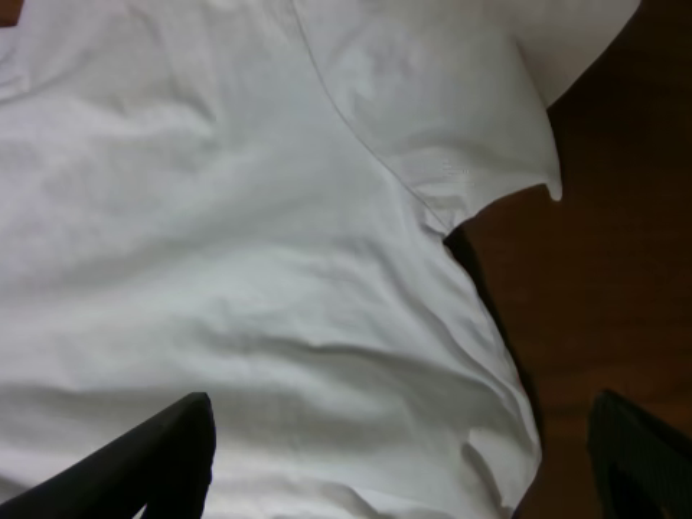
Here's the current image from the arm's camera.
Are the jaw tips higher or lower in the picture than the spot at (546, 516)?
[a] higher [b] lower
[a]

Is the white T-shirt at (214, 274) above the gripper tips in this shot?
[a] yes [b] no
[a]

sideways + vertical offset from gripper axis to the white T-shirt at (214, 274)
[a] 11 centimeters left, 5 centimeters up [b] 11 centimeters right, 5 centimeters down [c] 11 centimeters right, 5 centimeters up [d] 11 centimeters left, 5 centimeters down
[d]

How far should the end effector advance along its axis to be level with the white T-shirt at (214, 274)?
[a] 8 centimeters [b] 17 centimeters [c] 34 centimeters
[b]

